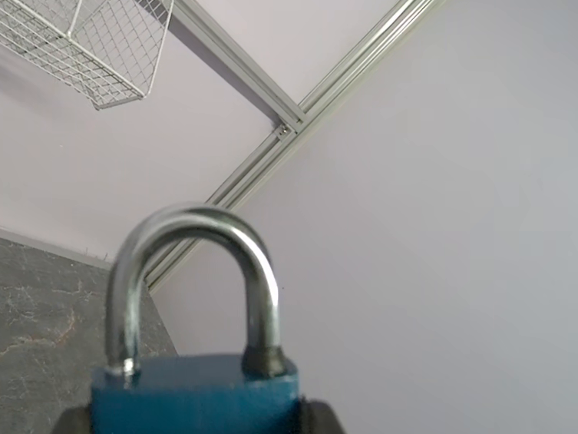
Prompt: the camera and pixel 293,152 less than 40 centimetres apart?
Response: Nope

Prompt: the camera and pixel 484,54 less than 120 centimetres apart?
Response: Yep

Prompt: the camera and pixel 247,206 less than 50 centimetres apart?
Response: Nope

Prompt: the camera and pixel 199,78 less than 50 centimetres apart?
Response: Nope

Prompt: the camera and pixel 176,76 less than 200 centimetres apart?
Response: Yep

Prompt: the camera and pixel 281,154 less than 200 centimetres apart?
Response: Yep

